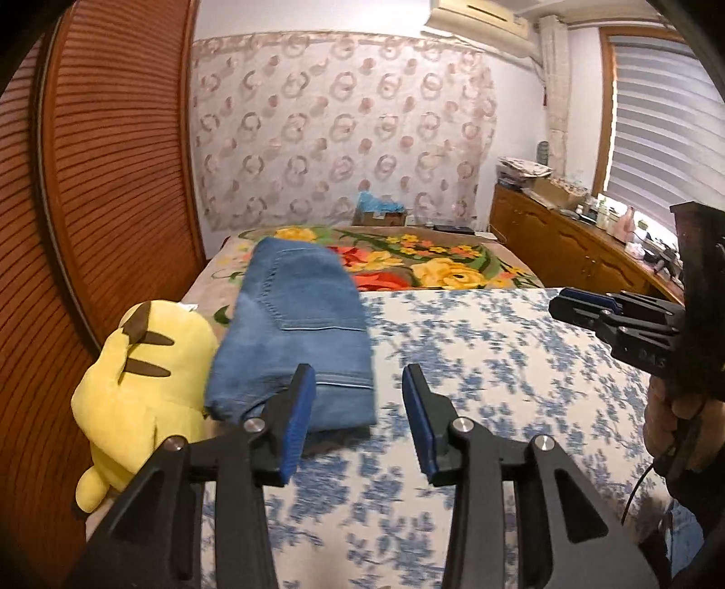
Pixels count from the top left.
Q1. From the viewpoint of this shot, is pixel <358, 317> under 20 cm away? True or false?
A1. False.

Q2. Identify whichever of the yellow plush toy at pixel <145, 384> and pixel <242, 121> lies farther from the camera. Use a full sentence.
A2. Measured from the camera, the farther of the yellow plush toy at pixel <145, 384> and pixel <242, 121> is pixel <242, 121>.

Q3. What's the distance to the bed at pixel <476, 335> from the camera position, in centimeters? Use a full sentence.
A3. In camera coordinates, the bed at pixel <476, 335> has a depth of 36.1 cm.

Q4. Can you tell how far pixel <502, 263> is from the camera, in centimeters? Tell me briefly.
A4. In camera coordinates, pixel <502, 263> has a depth of 122.2 cm.

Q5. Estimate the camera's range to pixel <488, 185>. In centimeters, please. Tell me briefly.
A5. The z-distance from the camera to pixel <488, 185> is 201.1 cm.

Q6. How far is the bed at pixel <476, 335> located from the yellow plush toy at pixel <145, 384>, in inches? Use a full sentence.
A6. The 3D distance between the bed at pixel <476, 335> and the yellow plush toy at pixel <145, 384> comes to 20.6 in.

